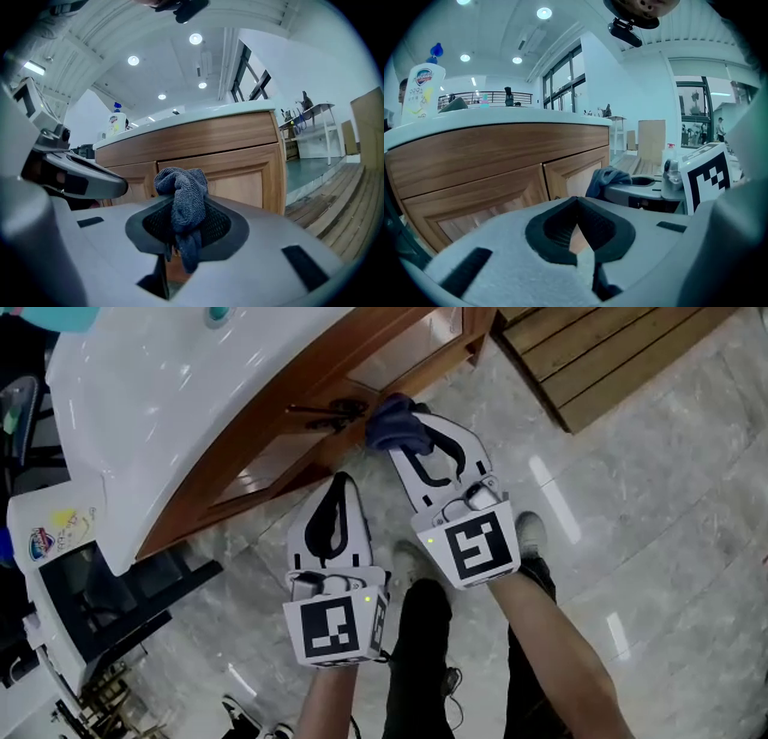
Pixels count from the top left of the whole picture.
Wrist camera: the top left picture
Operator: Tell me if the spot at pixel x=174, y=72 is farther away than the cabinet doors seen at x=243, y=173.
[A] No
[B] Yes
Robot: B
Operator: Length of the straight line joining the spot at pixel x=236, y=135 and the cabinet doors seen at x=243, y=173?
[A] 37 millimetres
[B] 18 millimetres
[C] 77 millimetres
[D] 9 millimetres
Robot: C
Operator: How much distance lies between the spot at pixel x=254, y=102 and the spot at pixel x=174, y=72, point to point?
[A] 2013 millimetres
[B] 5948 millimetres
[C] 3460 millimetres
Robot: B
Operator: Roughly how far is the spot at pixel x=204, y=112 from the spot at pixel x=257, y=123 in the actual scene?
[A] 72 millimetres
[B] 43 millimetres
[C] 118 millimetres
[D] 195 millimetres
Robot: C
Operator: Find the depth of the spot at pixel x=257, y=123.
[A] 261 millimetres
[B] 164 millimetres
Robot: B
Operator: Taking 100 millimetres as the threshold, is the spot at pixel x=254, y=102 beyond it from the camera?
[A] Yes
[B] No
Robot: A
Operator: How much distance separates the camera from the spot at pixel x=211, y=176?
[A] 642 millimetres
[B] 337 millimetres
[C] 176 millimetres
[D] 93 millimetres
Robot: C
